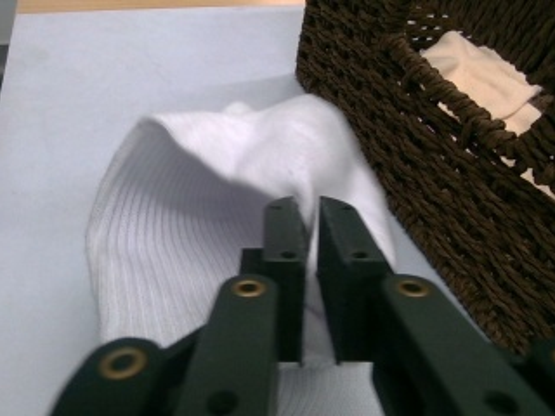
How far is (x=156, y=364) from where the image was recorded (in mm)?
55

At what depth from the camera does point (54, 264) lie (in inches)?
6.49

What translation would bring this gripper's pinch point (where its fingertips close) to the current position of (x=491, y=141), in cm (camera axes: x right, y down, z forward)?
(7.5, -3.3, 3.1)

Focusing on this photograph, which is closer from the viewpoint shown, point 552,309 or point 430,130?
point 552,309

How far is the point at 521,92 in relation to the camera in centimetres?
24.6

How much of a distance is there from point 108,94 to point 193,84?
0.06m

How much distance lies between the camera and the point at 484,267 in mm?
161

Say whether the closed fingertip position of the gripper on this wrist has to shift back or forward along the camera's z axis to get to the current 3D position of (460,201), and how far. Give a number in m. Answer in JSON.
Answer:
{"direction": "forward", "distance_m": 0.051}

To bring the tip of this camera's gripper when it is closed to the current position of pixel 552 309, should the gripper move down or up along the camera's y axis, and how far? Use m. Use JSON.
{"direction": "down", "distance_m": 0.029}

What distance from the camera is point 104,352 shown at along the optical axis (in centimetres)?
5.8

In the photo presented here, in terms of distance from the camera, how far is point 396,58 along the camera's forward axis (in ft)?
0.60

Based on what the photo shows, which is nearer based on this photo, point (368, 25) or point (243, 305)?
point (243, 305)

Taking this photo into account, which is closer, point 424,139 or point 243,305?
point 243,305

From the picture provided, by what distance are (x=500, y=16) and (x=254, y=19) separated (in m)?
0.25

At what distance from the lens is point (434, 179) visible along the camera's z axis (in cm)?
17.5

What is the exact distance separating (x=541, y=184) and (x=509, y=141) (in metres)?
0.02

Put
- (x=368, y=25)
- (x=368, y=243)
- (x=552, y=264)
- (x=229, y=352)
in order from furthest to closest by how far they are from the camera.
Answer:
(x=368, y=25) > (x=552, y=264) > (x=368, y=243) > (x=229, y=352)

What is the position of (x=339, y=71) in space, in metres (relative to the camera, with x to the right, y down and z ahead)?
(0.037, -0.083, 0.229)

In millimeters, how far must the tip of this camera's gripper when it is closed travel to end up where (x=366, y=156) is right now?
119

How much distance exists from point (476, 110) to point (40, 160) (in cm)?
21.5

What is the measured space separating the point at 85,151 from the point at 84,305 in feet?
0.32

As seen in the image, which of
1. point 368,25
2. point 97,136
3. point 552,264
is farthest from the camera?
point 97,136

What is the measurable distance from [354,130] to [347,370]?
5.26 inches

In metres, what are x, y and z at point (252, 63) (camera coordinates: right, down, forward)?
(-0.020, -0.112, 0.291)

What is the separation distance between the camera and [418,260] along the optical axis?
191 millimetres

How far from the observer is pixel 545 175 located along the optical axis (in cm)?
12.8

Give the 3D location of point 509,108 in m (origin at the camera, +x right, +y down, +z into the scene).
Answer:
(0.145, -0.062, 0.238)
